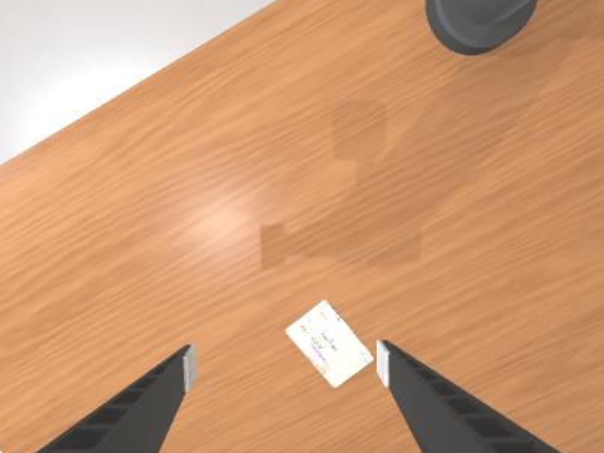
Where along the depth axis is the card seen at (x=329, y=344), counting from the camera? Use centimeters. about 34.6 centimeters
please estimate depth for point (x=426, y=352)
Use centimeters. about 35.7 centimeters
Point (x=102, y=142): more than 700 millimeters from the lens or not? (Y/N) N
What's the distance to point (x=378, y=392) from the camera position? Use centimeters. about 35.7 centimeters
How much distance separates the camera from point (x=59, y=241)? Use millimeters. about 314 millimeters
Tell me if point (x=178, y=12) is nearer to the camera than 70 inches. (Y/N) Y
